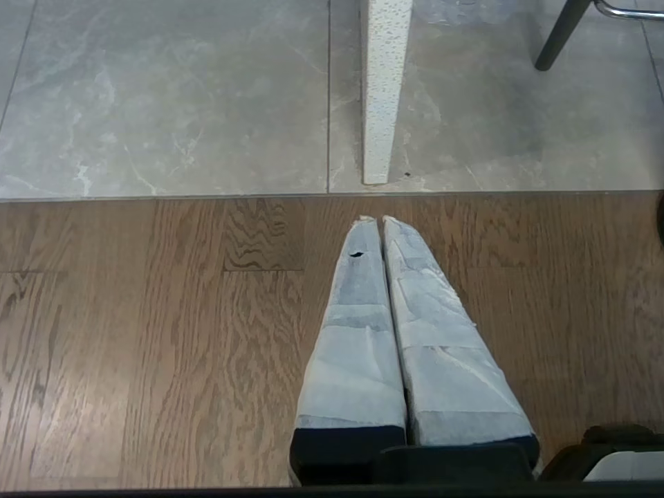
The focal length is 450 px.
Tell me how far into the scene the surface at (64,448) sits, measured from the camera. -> 0.659 metres
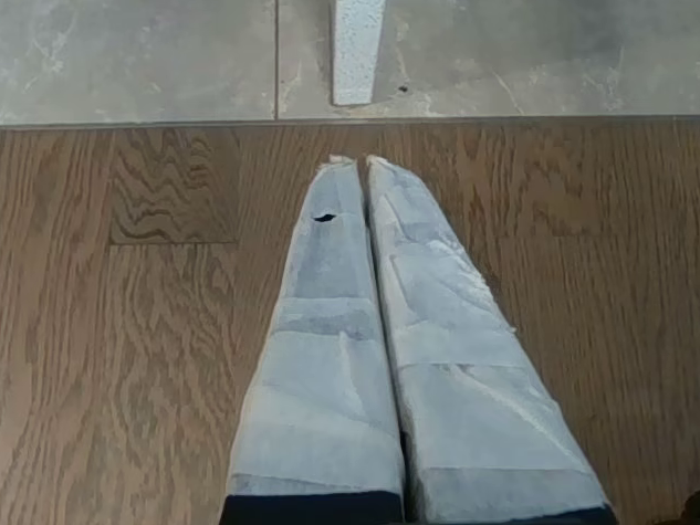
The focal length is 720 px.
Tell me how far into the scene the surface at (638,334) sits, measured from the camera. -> 0.724 metres
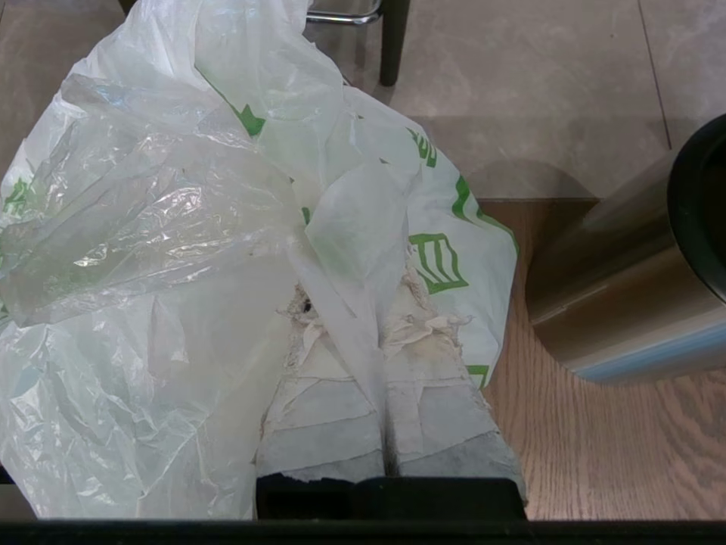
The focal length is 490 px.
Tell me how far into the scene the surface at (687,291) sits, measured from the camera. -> 0.448 metres
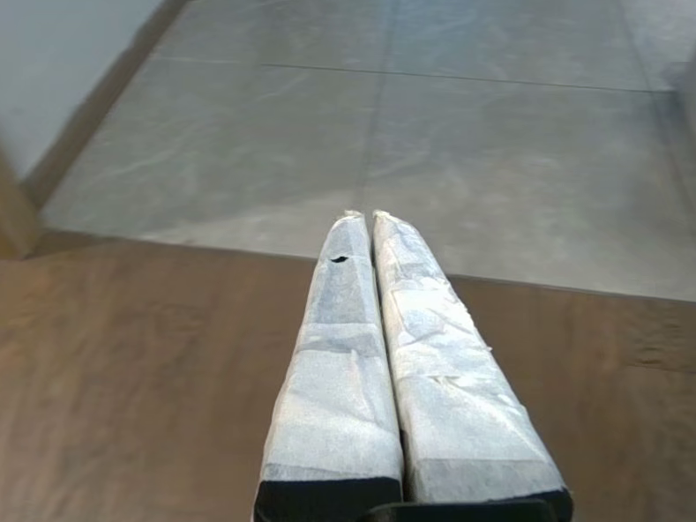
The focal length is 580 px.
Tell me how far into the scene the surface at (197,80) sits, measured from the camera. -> 1.408 metres
